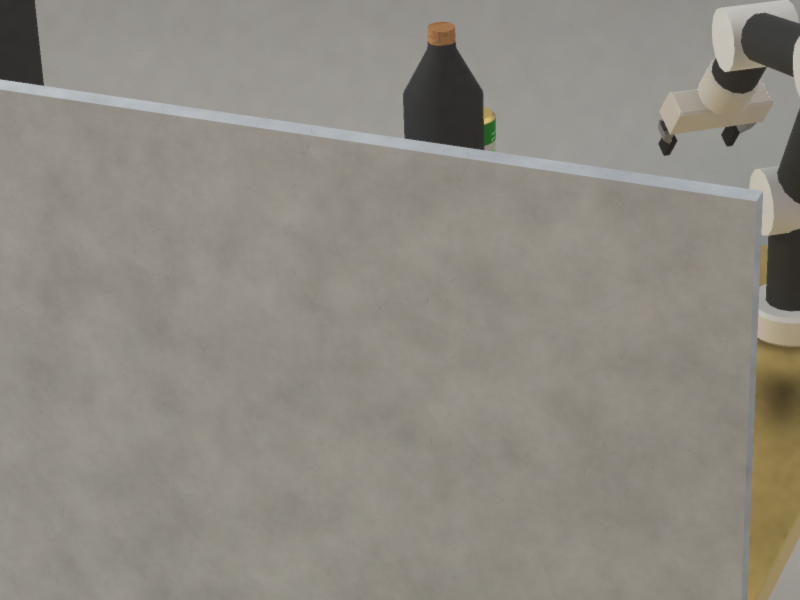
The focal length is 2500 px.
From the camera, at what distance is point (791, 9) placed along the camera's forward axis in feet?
9.05

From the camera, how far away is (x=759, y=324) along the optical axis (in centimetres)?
268.5

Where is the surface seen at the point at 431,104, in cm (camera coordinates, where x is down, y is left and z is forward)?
(-21.1, -3.4, 269.4)

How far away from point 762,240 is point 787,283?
194.8cm

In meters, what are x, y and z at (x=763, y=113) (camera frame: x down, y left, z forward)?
(-0.217, -0.422, 2.899)

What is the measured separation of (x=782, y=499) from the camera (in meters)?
2.42

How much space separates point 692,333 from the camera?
2.06 m

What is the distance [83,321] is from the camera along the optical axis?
7.618 ft

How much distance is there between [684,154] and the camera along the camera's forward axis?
493.6cm

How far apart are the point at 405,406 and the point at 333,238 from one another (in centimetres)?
16.9

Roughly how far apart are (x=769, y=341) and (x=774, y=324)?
0.074 feet

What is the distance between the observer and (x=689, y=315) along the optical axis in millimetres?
2058

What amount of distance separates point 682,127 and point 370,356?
0.79m

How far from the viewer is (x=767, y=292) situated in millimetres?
2693

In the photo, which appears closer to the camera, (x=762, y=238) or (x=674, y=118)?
(x=674, y=118)

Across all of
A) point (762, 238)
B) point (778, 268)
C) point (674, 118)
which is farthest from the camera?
point (762, 238)

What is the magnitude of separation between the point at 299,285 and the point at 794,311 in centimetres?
69.8

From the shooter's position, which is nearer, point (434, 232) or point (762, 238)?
point (434, 232)

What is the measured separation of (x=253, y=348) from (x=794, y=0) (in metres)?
3.61

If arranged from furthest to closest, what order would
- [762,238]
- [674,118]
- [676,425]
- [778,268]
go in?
[762,238]
[674,118]
[778,268]
[676,425]

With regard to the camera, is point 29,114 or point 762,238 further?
point 762,238

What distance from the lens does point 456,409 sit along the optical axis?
7.206 feet

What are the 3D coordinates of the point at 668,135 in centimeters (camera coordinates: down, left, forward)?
(-19.0, -31.0, 288.4)
